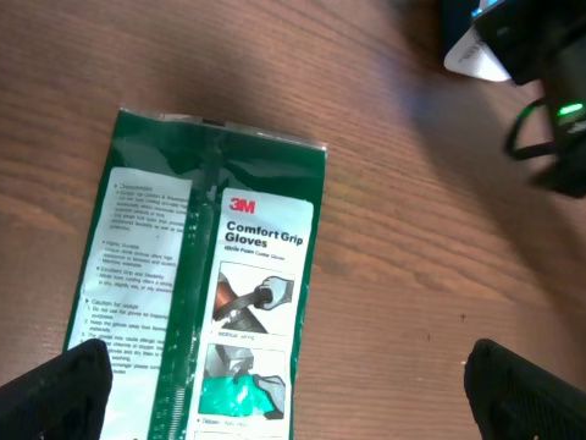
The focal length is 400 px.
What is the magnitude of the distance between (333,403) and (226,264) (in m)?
0.123

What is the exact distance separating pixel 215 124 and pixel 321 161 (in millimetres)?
75

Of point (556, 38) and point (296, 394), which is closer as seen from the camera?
point (556, 38)

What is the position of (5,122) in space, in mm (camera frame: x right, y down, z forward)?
(-169, -57, 228)

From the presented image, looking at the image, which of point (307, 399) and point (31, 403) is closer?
point (31, 403)

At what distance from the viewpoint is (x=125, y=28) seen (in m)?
0.267

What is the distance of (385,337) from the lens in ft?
0.961

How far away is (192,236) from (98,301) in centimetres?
6.2

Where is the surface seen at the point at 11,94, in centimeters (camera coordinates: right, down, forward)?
(-16.9, -7.5, 23.2)

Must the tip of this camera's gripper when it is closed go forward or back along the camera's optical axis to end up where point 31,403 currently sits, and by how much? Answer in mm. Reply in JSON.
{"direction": "back", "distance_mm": 27}

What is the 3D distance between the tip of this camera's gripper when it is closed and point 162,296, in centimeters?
15.1

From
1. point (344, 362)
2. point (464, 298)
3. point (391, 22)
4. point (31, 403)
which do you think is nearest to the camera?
point (31, 403)

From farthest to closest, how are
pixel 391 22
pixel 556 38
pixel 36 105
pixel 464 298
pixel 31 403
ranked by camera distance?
pixel 391 22 → pixel 464 298 → pixel 36 105 → pixel 556 38 → pixel 31 403

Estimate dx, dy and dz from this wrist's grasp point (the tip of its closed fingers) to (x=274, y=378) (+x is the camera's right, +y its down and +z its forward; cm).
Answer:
(-0.8, 6.0, 13.9)

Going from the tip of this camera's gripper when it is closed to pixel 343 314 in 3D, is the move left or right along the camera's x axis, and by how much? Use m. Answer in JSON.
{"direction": "right", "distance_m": 0.039}

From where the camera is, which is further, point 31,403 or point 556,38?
point 556,38

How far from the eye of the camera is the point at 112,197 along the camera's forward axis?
0.763 feet

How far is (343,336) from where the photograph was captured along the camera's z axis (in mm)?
281

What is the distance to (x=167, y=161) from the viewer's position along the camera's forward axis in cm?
24.4

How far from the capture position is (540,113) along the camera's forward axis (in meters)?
0.412

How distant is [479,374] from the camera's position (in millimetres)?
91

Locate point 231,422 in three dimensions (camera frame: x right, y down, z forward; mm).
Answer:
(-35, 114, 222)

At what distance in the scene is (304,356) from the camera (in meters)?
0.267

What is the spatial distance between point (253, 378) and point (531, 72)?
0.868 ft

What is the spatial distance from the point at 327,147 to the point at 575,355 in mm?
297

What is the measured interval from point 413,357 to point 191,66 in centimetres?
26.8

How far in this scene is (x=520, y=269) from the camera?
358 mm
